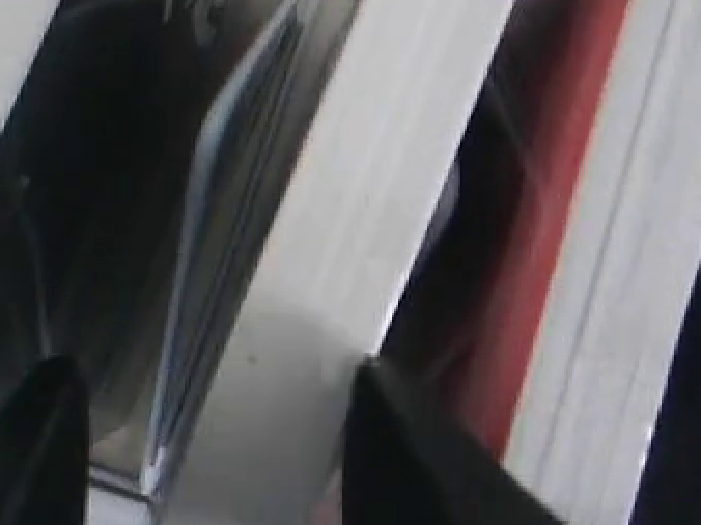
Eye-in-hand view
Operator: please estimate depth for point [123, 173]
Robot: Roughly 19.1 cm from the viewpoint.
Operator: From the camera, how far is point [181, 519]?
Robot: Close to 12.4 cm.
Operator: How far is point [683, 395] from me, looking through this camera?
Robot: That's 16.8 cm.
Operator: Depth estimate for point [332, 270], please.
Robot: Maybe 12.6 cm.
